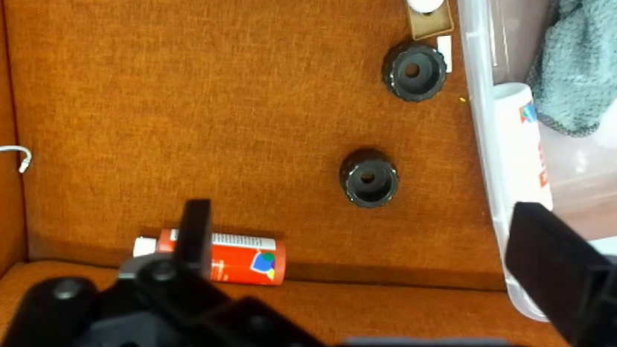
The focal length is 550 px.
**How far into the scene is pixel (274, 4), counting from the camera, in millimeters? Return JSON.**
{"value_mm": 549}

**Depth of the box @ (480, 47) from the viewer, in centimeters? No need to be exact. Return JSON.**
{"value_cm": 44}

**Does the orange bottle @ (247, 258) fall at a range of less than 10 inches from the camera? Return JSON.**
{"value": false}

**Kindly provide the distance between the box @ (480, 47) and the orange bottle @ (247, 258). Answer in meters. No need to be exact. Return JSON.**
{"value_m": 0.35}

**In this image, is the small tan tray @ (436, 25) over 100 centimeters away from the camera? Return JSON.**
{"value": false}

